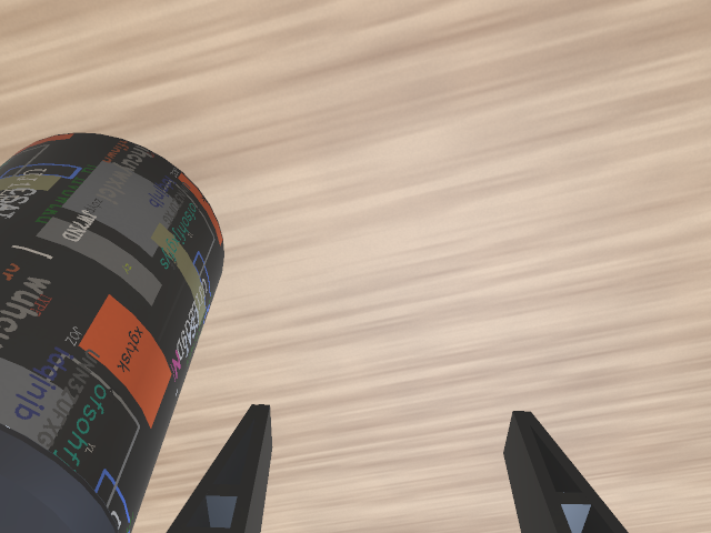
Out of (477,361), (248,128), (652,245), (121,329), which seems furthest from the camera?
(477,361)

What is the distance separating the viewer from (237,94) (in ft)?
0.567

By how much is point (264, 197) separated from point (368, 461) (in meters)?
0.132

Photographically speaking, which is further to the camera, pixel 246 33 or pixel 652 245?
pixel 652 245

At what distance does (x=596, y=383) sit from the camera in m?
0.234

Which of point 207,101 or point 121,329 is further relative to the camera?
point 207,101

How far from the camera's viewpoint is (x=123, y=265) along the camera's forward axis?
0.455 ft

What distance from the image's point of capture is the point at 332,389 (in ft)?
0.779

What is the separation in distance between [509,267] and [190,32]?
4.83 inches

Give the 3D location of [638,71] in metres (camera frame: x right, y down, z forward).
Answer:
(0.078, -0.054, 0.168)

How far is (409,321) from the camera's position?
0.218 metres

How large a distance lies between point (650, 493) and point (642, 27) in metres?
0.207

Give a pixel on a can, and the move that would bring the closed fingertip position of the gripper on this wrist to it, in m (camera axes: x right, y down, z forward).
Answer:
(94, 325), offset (-0.060, -0.023, -0.006)

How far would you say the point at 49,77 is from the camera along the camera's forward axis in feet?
0.560

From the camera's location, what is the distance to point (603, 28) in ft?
0.529

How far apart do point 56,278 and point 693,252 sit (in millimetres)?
190

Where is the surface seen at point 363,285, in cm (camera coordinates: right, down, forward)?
(0.3, 0.7, 21.0)

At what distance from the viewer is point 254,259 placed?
0.204 metres
